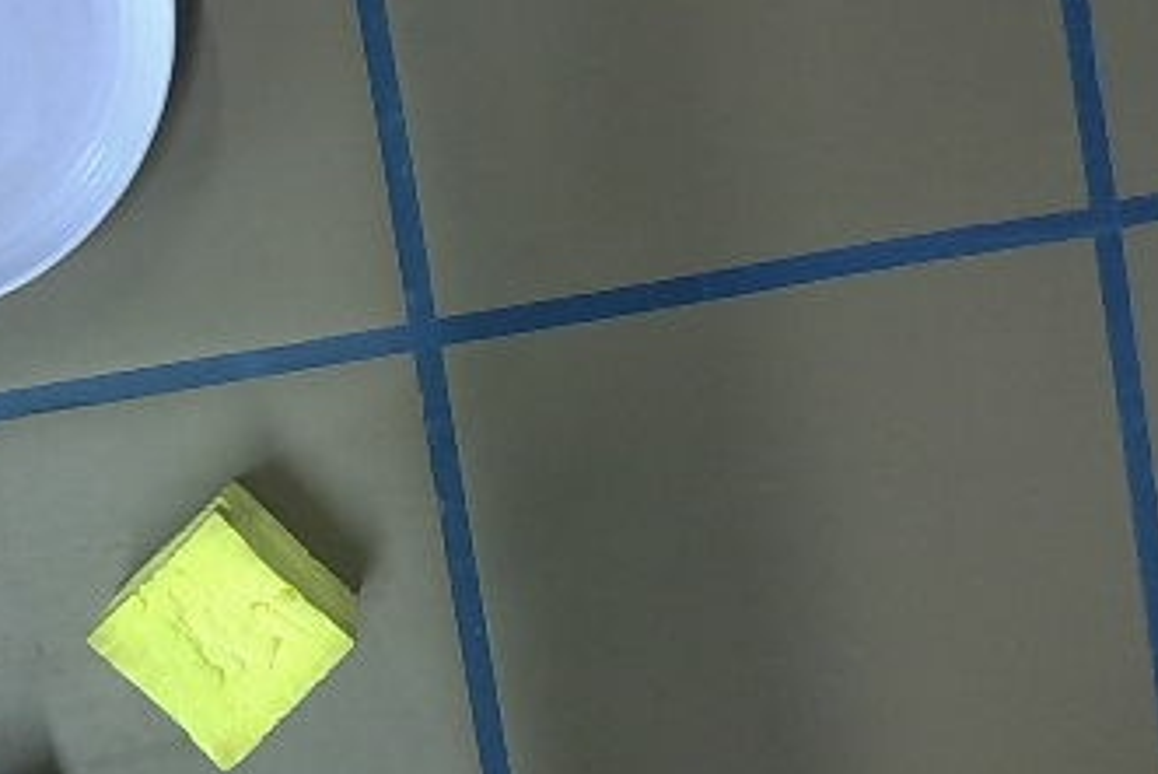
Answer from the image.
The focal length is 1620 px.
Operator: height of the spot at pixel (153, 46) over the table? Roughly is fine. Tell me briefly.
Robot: It's 2 centimeters up.
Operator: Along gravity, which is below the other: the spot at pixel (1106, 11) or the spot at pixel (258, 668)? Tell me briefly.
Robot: The spot at pixel (1106, 11) is lower.
